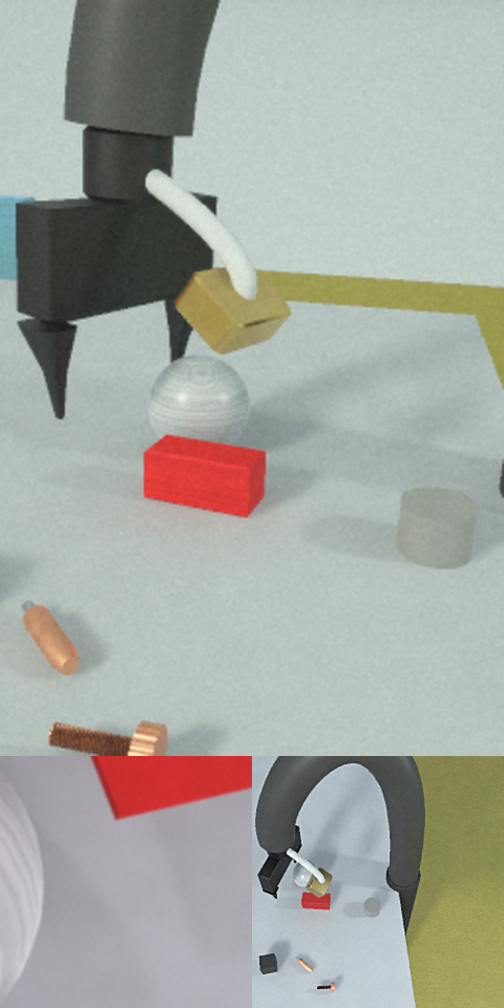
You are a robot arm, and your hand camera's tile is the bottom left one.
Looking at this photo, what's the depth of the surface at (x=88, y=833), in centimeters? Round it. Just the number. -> 13
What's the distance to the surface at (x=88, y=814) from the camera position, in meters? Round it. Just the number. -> 0.13
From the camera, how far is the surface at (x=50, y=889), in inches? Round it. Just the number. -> 6
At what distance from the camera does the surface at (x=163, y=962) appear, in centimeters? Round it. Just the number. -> 16
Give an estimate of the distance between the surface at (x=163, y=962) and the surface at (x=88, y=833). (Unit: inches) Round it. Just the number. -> 2
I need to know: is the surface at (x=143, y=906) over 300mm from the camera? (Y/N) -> N.
